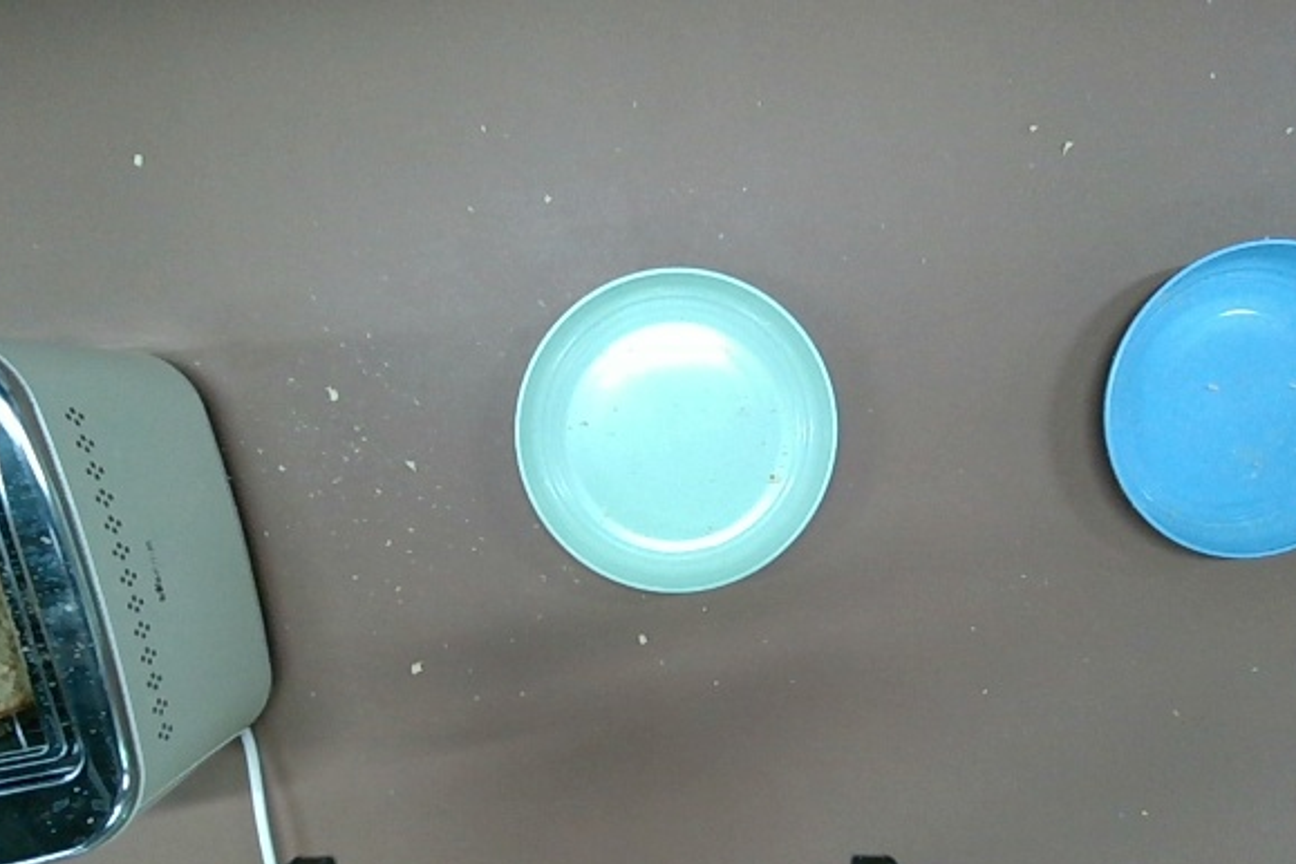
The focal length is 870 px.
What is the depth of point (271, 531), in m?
0.56
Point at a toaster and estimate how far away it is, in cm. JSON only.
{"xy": [164, 560], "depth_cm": 44.8}
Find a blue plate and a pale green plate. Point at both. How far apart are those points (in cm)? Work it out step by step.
Blue plate: at (1238, 399), depth ≈ 55.3 cm
Pale green plate: at (677, 430), depth ≈ 55.1 cm
Offset in the image plane ≈ 36.2 cm
Depth offset = 55.3 - 55.1 = 0.2 cm
Straight-line distance = √(offset in the image plane² + depth offset²) = √(36.2² + 0.2²) = 36.2 cm
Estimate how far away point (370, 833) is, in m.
0.59
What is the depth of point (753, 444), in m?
0.55
